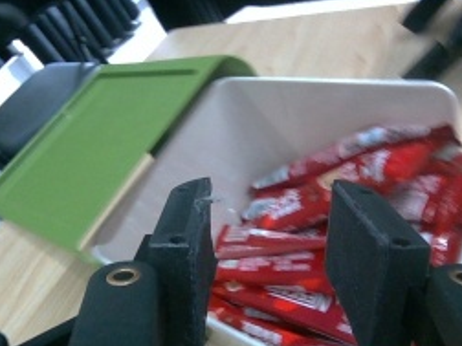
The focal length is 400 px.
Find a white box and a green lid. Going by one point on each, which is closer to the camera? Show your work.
White box: pixel (321, 107), depth ~ 21.4 cm
Green lid: pixel (94, 147), depth ~ 24.1 cm
Comparison: 21.4 < 24.1
Closer: white box
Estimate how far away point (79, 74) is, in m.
1.155
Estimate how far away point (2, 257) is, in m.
0.437
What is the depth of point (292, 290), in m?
0.189
